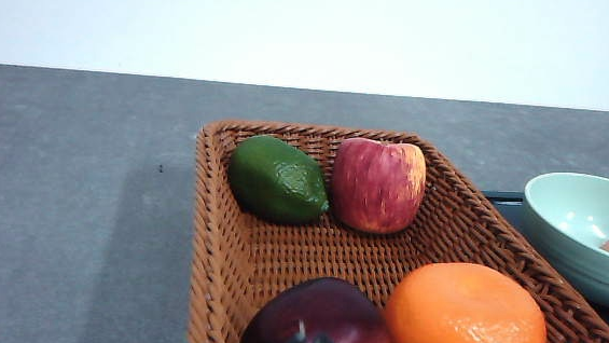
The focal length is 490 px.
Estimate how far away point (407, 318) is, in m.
0.23
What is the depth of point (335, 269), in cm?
33.8
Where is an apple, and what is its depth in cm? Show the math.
Position in the image: (377, 183)
Edges: (331, 181), (424, 192)
Size in pixels = sqrt((424 - 331)^2 + (192 - 181)^2) = 94 px
Actual size ≈ 6.8 cm
Distance from the camera = focal length * actual size / size in pixels = 490 * 6.8 / 94 = 35.4 cm
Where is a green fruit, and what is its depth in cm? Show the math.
Position in the image: (276, 181)
Edges: (231, 158), (327, 207)
Size in pixels = sqrt((327 - 231)^2 + (207 - 158)^2) = 108 px
Actual size ≈ 8.0 cm
Distance from the camera = focal length * actual size / size in pixels = 490 * 8.0 / 108 = 36.3 cm
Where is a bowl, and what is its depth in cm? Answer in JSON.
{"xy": [573, 211], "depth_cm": 41.3}
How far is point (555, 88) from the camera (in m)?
0.80
